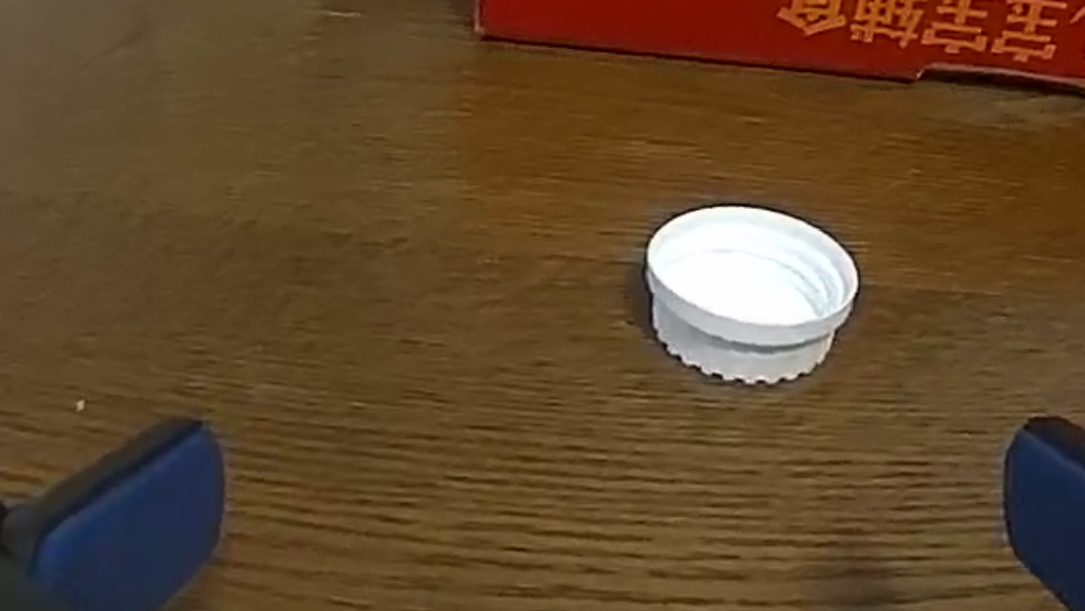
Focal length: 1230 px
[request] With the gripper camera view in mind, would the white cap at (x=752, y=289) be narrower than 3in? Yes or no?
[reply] Yes
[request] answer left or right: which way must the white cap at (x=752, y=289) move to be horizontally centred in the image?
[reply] Left
